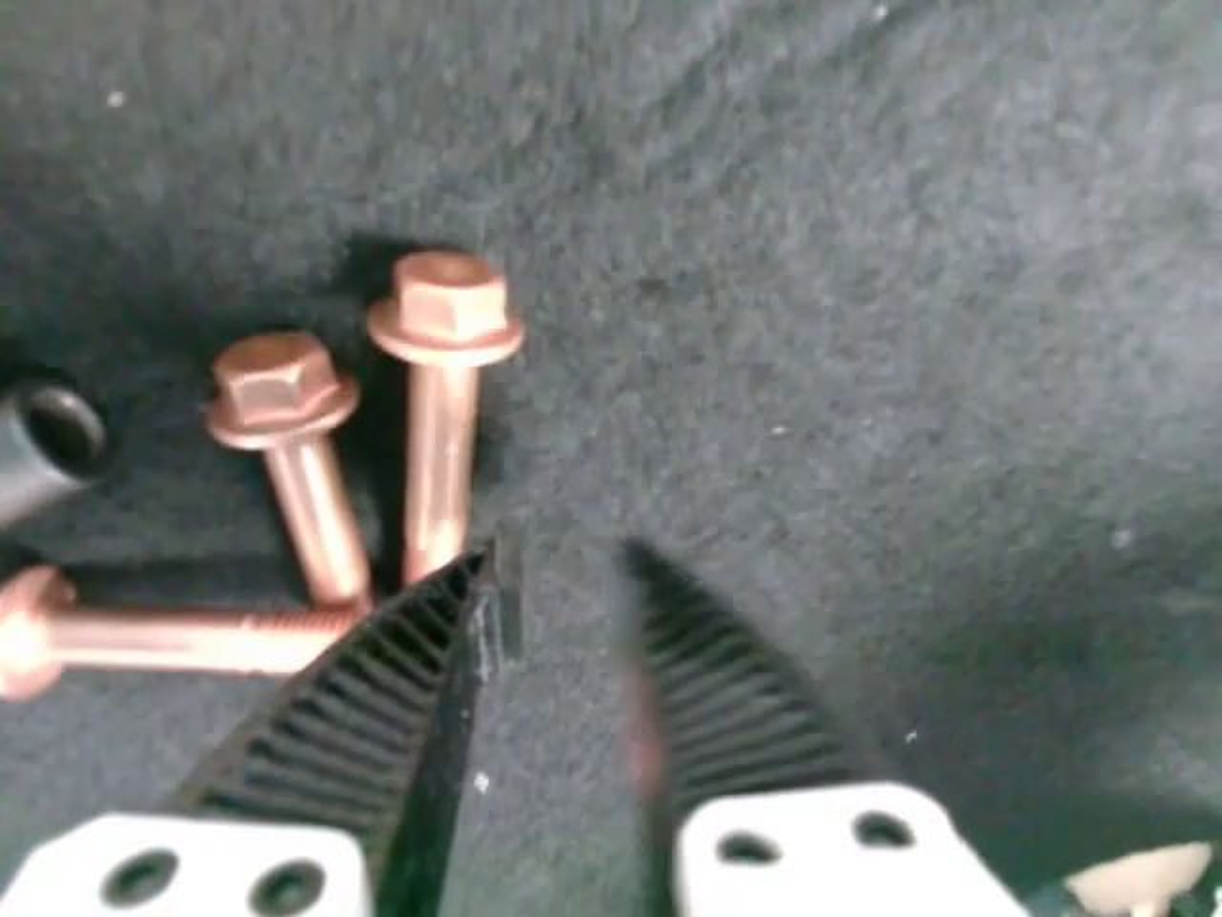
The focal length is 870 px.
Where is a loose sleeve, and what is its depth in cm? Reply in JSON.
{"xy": [39, 446], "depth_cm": 12.8}
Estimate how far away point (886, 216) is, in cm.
12.1
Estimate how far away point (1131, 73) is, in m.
0.112
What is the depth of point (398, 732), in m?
0.090
